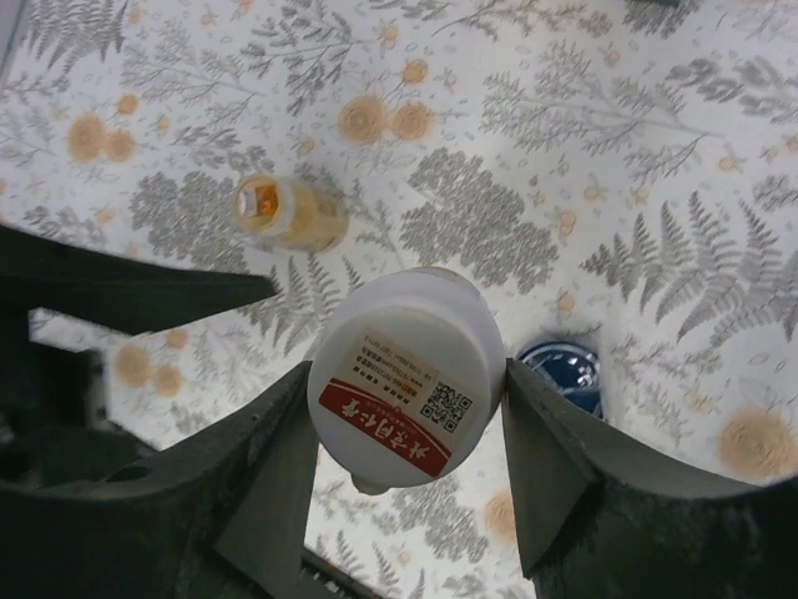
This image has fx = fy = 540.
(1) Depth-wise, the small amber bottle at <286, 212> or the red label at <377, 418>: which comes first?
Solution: the red label
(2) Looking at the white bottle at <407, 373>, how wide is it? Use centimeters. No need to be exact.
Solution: approx. 5cm
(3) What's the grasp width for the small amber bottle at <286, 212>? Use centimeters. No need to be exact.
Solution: approx. 5cm
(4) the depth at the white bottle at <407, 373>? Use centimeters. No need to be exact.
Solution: approx. 12cm
